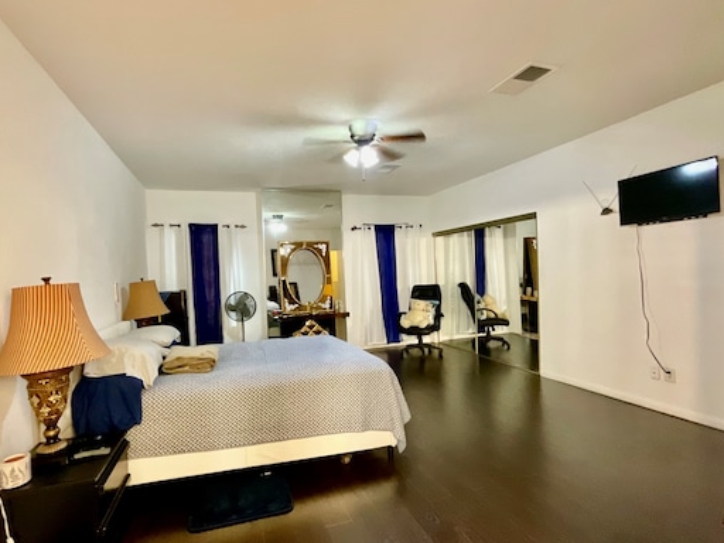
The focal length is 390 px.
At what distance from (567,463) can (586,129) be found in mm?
2890

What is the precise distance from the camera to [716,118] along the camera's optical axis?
10.1 feet

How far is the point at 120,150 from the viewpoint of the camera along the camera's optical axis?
136 inches

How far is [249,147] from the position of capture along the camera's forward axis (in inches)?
142

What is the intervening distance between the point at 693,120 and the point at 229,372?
12.7ft

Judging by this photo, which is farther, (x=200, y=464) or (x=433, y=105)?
(x=433, y=105)

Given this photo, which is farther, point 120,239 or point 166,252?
point 166,252

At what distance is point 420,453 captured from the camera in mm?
2754

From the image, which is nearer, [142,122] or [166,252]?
[142,122]

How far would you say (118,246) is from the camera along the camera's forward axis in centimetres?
341

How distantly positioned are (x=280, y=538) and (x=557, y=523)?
138cm

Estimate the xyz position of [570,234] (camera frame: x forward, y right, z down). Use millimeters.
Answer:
(4256, 2129, -379)

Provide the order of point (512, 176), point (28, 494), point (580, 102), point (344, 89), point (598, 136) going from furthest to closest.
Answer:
point (512, 176)
point (598, 136)
point (580, 102)
point (344, 89)
point (28, 494)

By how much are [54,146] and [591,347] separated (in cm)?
472

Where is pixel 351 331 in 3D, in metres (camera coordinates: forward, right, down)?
(6.08, -0.20, 0.95)

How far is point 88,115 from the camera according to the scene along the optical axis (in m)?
2.66

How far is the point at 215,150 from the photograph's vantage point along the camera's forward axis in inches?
144

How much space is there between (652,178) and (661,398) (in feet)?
5.99

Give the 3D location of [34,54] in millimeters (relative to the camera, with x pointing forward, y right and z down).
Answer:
(1936, -1714, -1131)

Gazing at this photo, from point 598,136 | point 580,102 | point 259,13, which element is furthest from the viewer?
point 598,136

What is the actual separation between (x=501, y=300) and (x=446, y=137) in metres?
3.54

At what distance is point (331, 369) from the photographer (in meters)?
2.53

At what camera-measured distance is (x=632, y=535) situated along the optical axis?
192 cm
